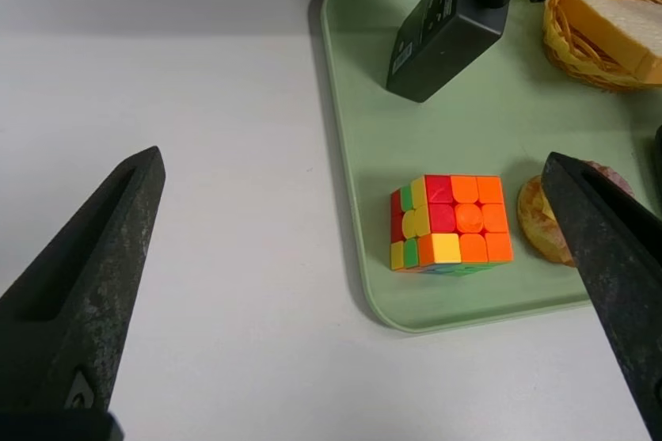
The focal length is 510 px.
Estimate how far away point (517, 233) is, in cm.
38.3
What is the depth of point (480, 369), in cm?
34.7
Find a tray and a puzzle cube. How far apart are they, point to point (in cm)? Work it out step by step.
Tray: pixel (511, 113), depth ≈ 41.5 cm
Puzzle cube: pixel (448, 208), depth ≈ 31.0 cm
Gap in the image plane ≈ 10.8 cm
Depth gap = 41.5 - 31.0 = 10.5 cm
Total distance = √(gap in the image plane² + depth gap²) = √(10.8² + 10.5²) = 15.1 cm
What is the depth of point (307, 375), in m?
0.316
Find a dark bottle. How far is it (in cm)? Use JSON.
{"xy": [451, 28], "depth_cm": 30.6}
